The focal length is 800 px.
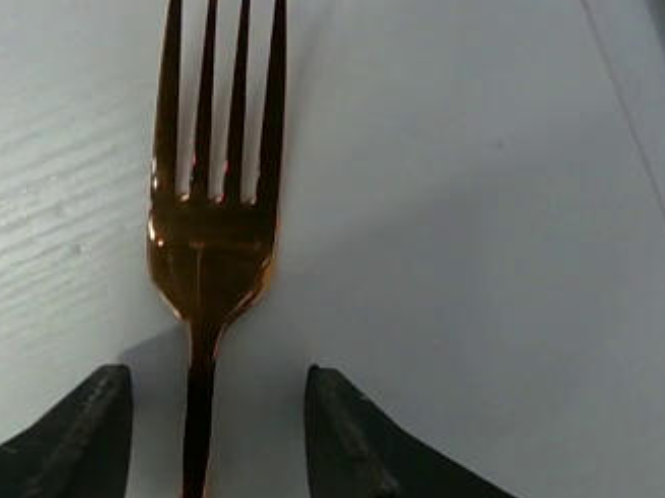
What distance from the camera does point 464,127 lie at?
150mm

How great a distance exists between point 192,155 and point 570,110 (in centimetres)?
6.9

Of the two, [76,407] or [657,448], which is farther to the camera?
[657,448]

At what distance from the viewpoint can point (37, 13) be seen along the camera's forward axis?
138 mm

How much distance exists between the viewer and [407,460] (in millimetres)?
97

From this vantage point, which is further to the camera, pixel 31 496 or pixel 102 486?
pixel 102 486

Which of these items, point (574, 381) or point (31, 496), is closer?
point (31, 496)

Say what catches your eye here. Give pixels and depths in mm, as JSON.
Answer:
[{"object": "copper fork", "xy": [214, 238], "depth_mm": 142}]

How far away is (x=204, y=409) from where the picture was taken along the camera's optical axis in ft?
0.481

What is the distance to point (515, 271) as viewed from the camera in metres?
0.154

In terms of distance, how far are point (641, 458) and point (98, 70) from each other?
0.125 meters

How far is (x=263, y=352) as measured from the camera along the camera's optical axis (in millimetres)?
149

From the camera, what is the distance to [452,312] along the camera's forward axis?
0.153m

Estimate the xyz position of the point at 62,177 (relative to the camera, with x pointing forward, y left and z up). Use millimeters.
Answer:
(141, 49, 13)

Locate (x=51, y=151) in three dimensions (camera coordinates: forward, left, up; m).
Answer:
(0.140, 0.051, 0.018)

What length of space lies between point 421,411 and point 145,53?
0.084 meters

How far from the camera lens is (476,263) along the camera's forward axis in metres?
0.153

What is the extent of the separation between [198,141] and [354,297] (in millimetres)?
41
